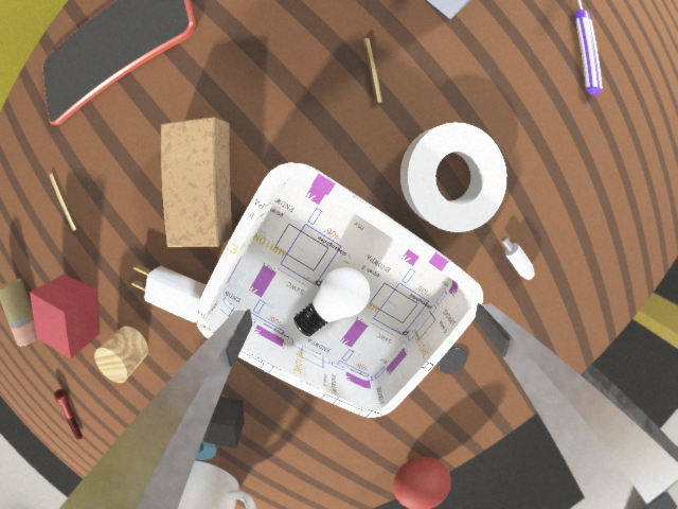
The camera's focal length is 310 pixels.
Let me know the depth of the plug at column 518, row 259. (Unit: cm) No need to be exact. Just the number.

19

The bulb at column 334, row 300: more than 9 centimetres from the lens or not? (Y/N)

Y

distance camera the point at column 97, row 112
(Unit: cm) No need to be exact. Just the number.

16

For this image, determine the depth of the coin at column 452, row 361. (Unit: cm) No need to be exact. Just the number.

22

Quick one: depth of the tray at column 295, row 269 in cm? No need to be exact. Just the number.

20

